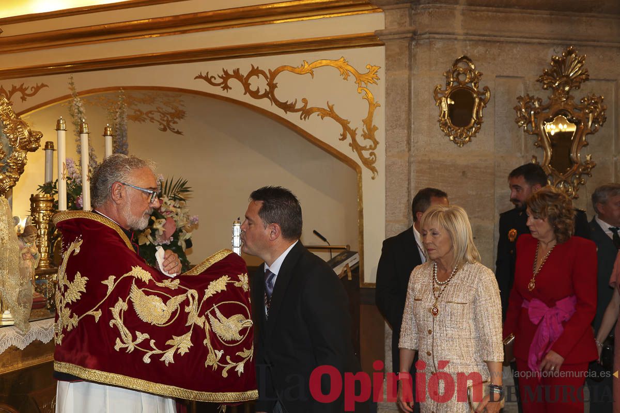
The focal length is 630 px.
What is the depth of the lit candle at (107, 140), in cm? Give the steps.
Opposite edges: (107, 124), (109, 156)
Actual size parallel to the image plane ≈ 19.2 cm
Size in the image = √((109 − 107)² + (156 − 124)²) = 32 px
Depth = focal length × actual size / size in the image = 630 × 19.2 / 32 = 378.0 cm
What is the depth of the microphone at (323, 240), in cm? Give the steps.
Opposite edges: (312, 230), (331, 257)
Actual size parallel to the image plane ≈ 34.2 cm
Size in the image = √((331 − 312)² + (257 − 230)²) = 33 px
Depth = focal length × actual size / size in the image = 630 × 34.2 / 33 = 652.9 cm
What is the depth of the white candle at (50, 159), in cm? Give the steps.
Opposite edges: (49, 140), (49, 182)
Actual size parallel to the image plane ≈ 25.0 cm
Size in the image = 182 − 140 = 42 px
Depth = focal length × actual size / size in the image = 630 × 25.0 / 42 = 375.0 cm
